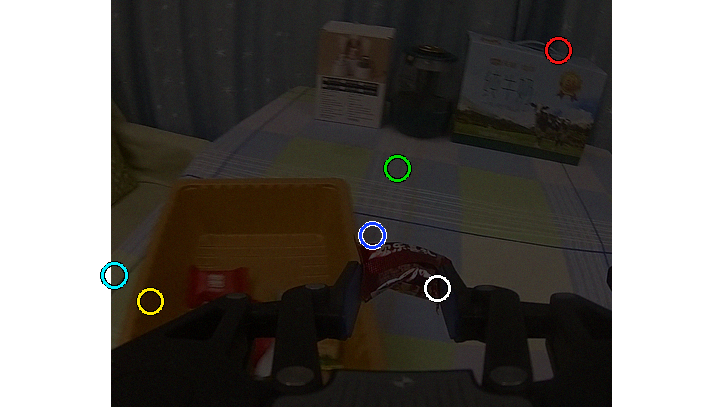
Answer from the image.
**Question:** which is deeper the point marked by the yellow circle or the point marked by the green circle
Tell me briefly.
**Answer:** The farther one is the point marked by the green circle.

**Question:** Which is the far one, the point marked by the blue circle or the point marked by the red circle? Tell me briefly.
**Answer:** The point marked by the red circle is farther.

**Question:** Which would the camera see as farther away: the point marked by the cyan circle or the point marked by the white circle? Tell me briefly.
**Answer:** The point marked by the cyan circle is the more distant one.

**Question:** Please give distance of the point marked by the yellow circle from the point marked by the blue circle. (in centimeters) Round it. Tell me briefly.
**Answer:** That's roughly 28cm.

